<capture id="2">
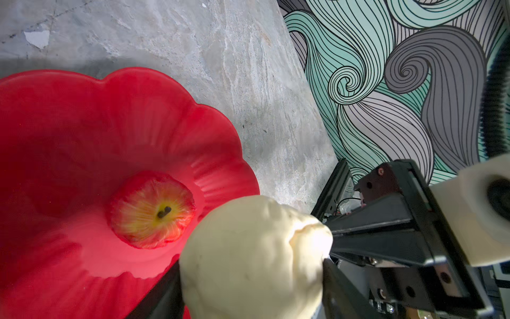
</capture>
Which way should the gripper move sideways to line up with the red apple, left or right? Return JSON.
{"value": "left"}
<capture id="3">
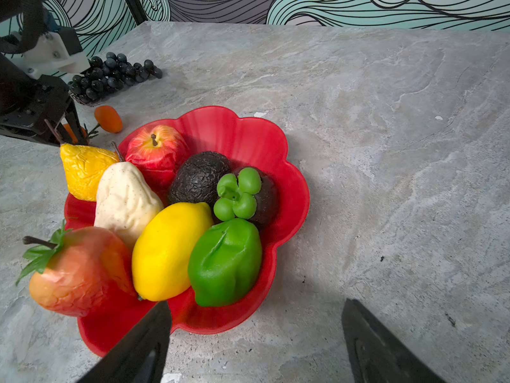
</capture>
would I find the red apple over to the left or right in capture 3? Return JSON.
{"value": "left"}
